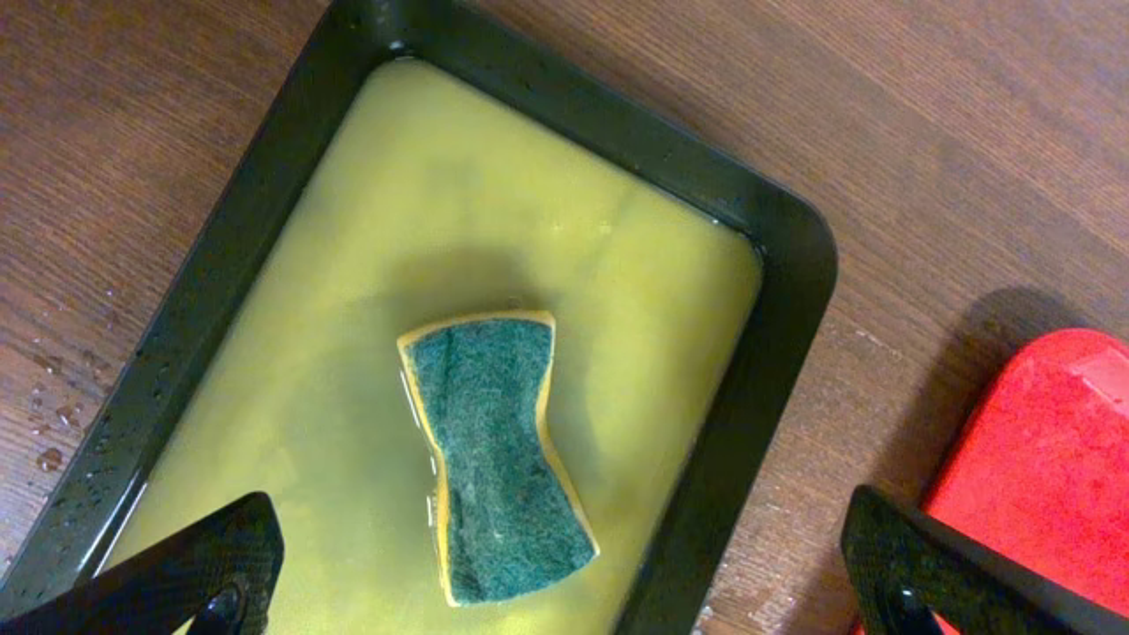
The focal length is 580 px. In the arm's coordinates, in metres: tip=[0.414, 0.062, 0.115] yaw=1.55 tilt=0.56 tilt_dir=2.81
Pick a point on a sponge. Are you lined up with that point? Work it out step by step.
Sponge: pixel (515, 540)
Where the gripper would land: (508, 442)
Offset right in the image ≈ 0.004 m
Offset up in the image ≈ -0.032 m
Image right, in the arm's axes = (cos(yaw), sin(yaw)) = (cos(1.55), sin(1.55)) = (0.021, 1.000)
Image up, in the arm's axes = (-sin(yaw), cos(yaw)) = (-1.000, 0.021)
Move = offset right * image right + offset up * image up = 0.004 * (0.021, 1.000) + (-0.032) * (-1.000, 0.021) = (0.032, 0.003) m
Target = tip + move = (0.414, 0.062) + (0.032, 0.003) = (0.446, 0.065) m
Distance to move = sqrt(0.032^2 + 0.003^2) = 0.032 m
Lined up (within 0.02 m)? 0.032 >= 0.02, so no
